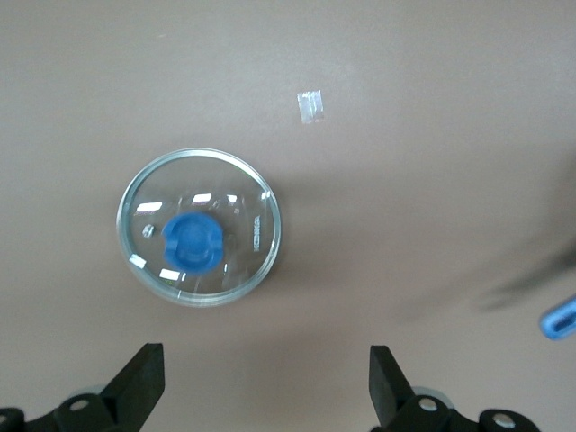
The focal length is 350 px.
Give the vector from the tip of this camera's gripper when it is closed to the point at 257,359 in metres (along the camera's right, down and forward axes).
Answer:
(-0.030, 0.109, 0.262)

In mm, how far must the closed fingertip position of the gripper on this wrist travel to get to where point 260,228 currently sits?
231

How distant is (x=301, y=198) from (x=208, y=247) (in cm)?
11.3

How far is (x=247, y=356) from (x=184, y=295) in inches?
4.29

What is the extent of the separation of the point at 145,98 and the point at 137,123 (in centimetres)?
2.6

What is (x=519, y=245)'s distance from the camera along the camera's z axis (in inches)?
16.63

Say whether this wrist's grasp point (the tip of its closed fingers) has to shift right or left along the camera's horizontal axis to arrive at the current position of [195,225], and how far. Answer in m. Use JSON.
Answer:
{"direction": "left", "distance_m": 0.082}

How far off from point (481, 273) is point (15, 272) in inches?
21.14

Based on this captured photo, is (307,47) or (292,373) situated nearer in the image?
(307,47)

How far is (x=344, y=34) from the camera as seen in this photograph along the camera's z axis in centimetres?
35.1

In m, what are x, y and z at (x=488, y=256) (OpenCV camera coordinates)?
(0.240, 0.044, 0.422)

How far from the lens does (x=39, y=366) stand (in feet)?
1.327

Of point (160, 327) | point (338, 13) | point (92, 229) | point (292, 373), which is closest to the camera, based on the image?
point (338, 13)

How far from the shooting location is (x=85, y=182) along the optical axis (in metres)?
0.361

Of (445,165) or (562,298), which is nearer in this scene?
(445,165)

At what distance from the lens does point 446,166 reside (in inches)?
15.42

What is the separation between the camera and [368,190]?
1.279 feet

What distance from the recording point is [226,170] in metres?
0.370

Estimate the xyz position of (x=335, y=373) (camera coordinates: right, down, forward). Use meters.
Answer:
(0.056, 0.194, 0.440)

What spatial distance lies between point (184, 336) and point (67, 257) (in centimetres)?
15.7

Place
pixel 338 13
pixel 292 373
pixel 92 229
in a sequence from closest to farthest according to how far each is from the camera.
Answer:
pixel 338 13, pixel 92 229, pixel 292 373

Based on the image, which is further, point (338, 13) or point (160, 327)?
point (160, 327)

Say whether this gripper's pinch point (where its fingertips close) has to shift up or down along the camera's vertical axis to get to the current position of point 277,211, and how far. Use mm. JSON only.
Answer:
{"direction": "up", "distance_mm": 71}

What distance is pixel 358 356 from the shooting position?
17.25 inches

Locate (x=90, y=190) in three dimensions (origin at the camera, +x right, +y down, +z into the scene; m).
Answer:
(-0.210, -0.031, 0.363)

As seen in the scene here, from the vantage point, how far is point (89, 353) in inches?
15.97

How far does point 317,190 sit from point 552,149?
0.277 metres
